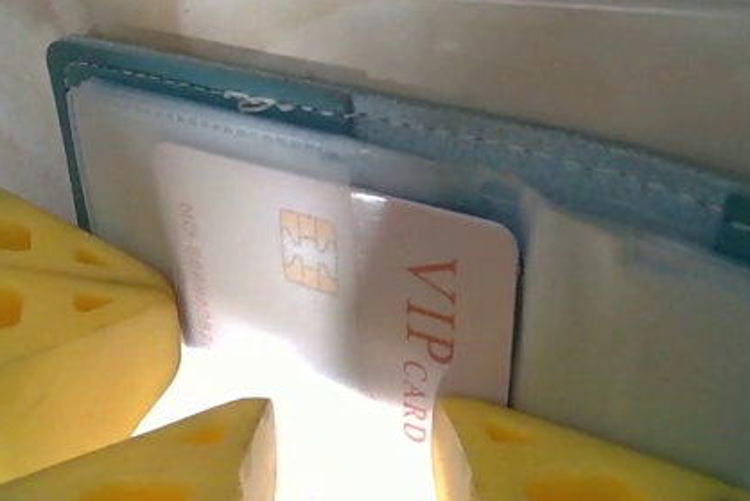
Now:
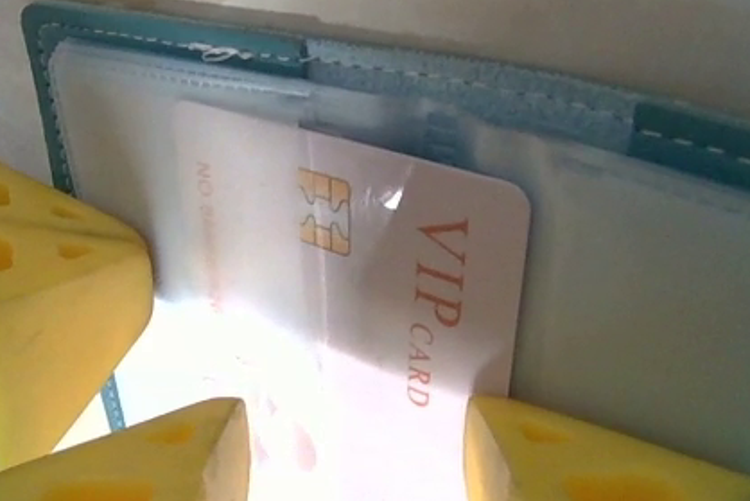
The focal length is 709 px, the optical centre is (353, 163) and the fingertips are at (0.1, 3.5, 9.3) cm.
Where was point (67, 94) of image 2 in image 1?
[87, 132]
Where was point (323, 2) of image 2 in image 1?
[374, 57]
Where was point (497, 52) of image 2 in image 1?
[568, 123]
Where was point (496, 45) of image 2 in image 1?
[563, 114]
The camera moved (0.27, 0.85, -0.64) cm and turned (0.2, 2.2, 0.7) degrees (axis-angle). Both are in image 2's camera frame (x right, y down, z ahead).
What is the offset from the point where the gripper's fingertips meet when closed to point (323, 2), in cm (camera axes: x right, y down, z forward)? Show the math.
Match in image 1: (374, 57)
Lens distortion: small
Without the rotation = (374, 57) rotated by (-0.2, -2.2, -0.7) degrees = (345, 59)
Shift in y = 59 - 2 = 57 px
Pixels from centre = 59 - 163 = -104 px
Depth = (focal length * move down - pixels from centre * move ahead) / shift = (709 * 0.85 - (-104) * (-0.64)) / 57 = (602.65 - 66.56) / 57 = 536.09 / 57 = 9.4 cm
Right of the camera = (x - centre x) * depth / focal length = (323 - 353) * 9.4 / 709 = -0.4 cm
Down from the camera = (y - centre y) * depth / focal length = (2 - 163) * 9.4 / 709 = -2.1 cm
From the fingertips = (right, down, depth) - fingertips = (-0.4, -2.1, 9.4) - (0.1, 3.5, 9.3) = (-0.5, -5.6, 0.1) cm
Would closing now pinch that exact spot? no
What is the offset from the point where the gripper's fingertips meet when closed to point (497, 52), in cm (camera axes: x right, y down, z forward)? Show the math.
Match in image 1: (568, 123)
Lens distortion: small
Without the rotation = (568, 123) rotated by (-0.2, -2.2, -0.7) degrees = (538, 123)
Shift in y = 123 - 52 = 71 px
Pixels from centre = 123 - 163 = -40 px
Depth = (focal length * move down - pixels from centre * move ahead) / shift = (709 * 0.85 - (-40) * (-0.64)) / 71 = (602.65 - 25.6) / 71 = 577.05 / 71 = 8.1 cm
Right of the camera = (x - centre x) * depth / focal length = (497 - 353) * 8.1 / 709 = 1.6 cm
Down from the camera = (y - centre y) * depth / focal length = (52 - 163) * 8.1 / 709 = -1.3 cm
From the fingertips = (right, down, depth) - fingertips = (1.6, -1.3, 8.1) - (0.1, 3.5, 9.3) = (1.5, -4.8, -1.2) cm
Would closing now pinch that exact spot? no
